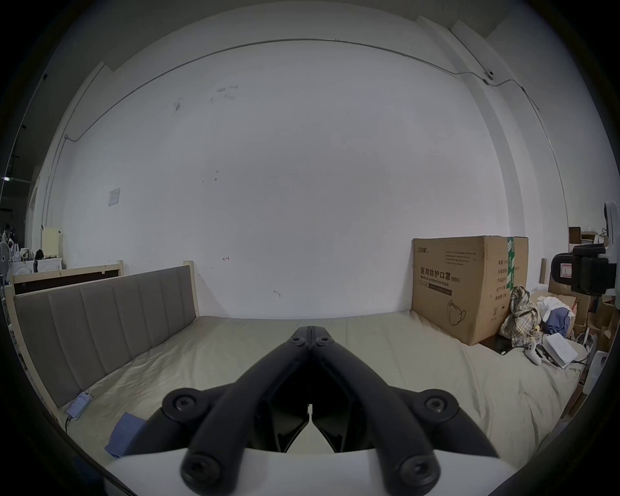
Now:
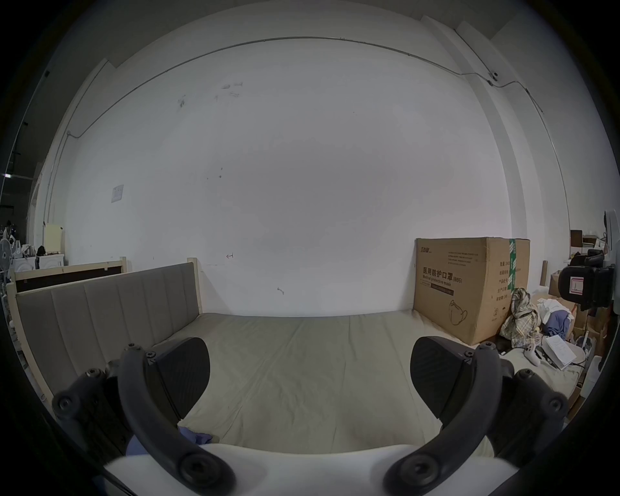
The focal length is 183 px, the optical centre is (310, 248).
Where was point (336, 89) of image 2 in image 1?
[331, 90]
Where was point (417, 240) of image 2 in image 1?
[414, 241]
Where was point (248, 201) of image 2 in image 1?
[244, 204]
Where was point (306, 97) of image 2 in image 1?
[301, 98]
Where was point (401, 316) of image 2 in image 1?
[399, 317]
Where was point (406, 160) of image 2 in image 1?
[402, 160]
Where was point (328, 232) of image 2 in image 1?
[324, 233]
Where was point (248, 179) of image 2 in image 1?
[243, 181]
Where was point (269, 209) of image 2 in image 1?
[264, 211]
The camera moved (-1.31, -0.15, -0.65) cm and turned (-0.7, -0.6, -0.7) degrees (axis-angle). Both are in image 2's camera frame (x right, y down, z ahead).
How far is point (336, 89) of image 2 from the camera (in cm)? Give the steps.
Match in image 1: (331, 90)
Lens distortion: too large to triangulate
Depth by eye ≈ 109.1 cm
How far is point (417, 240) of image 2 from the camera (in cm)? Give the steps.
Match in image 1: (414, 241)
Lens distortion: too large to triangulate
Depth by eye ≈ 113.1 cm
